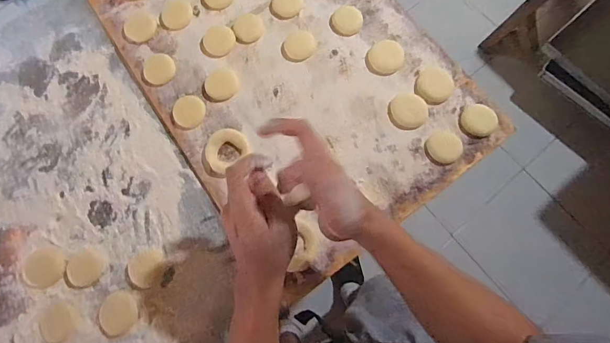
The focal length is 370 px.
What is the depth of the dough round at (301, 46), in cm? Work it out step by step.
Opposite edges: (282, 46), (316, 46)
Real size ~ 5.6 cm
Apparent size = 316 - 282 = 34 px
Distance = focal length * real size / apparent size = 370 * 5.6 / 34 = 60.9 cm
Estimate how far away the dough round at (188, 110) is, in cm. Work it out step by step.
Opposite edges: (188, 95), (188, 130)
Real size ~ 5.4 cm
Apparent size = 130 - 95 = 35 px
Distance = focal length * real size / apparent size = 370 * 5.4 / 35 = 57.1 cm
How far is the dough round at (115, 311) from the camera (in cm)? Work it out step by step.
Opposite edges: (118, 290), (118, 337)
Real size ~ 6.3 cm
Apparent size = 337 - 290 = 47 px
Distance = focal length * real size / apparent size = 370 * 6.3 / 47 = 49.6 cm
